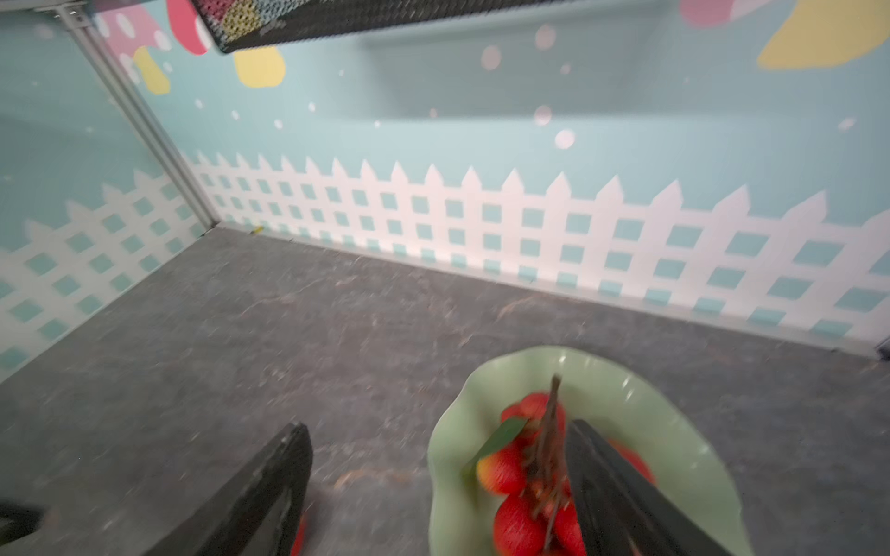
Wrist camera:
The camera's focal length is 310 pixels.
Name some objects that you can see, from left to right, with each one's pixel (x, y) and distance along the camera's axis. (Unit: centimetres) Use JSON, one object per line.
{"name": "red fruit", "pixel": [502, 471], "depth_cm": 24.8}
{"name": "red fruit", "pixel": [533, 406], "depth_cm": 26.3}
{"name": "red fruit", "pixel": [567, 527], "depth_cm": 21.6}
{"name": "light green bowl", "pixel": [622, 406], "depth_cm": 29.3}

